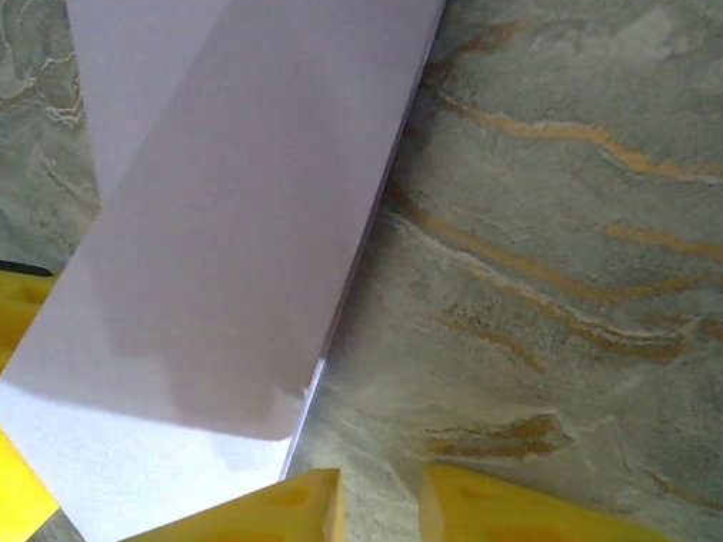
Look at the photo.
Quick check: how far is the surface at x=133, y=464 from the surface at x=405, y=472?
about 4.8 cm
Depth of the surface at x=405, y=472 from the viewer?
about 9.5 cm
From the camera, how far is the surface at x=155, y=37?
about 10.7 cm
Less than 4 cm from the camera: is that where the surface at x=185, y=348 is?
no
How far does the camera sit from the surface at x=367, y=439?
about 9.9 cm
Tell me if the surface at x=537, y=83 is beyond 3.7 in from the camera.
no
